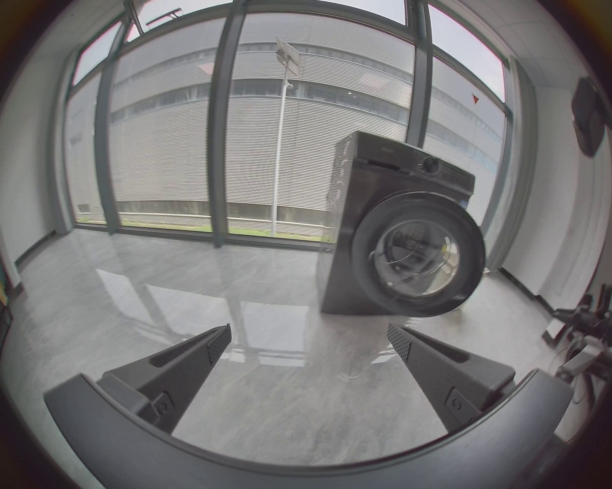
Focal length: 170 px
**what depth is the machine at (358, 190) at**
Approximately 53.0 cm

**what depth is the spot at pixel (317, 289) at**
Approximately 100.0 cm

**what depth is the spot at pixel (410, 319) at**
Approximately 82.5 cm

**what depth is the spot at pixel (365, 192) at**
Approximately 53.2 cm

